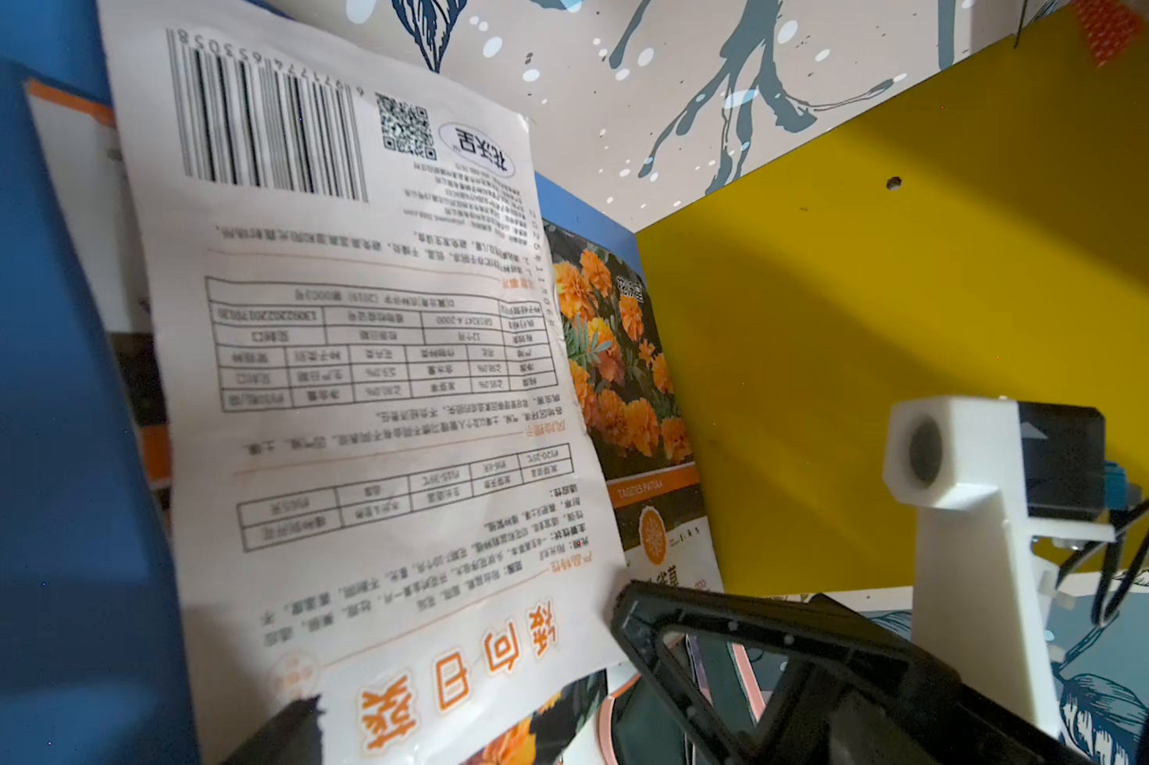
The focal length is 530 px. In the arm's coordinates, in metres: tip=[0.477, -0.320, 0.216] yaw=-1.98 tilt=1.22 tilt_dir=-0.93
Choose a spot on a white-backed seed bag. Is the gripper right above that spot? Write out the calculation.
White-backed seed bag: pixel (366, 370)
Going straight down, the gripper lands at: (419, 717)
Gap right in the picture ≈ -0.031 m
Gap up in the picture ≈ 0.071 m
Picture right, in the arm's axes = (cos(yaw), sin(yaw)) = (cos(-1.98), sin(-1.98)) = (-0.398, -0.917)
Picture up, in the arm's axes = (-sin(yaw), cos(yaw)) = (0.917, -0.398)
Move = gap right × picture right + gap up × picture up = -0.031 × (-0.398, -0.917) + 0.071 × (0.917, -0.398) = (0.077, 0.000) m
Target = tip + move = (0.477, -0.320) + (0.077, 0.000) = (0.554, -0.320) m
Length of the move = √(0.077² + 0.000²) = 0.077 m
Lined up (within 0.02 m)? 0.077 ≥ 0.02, so no
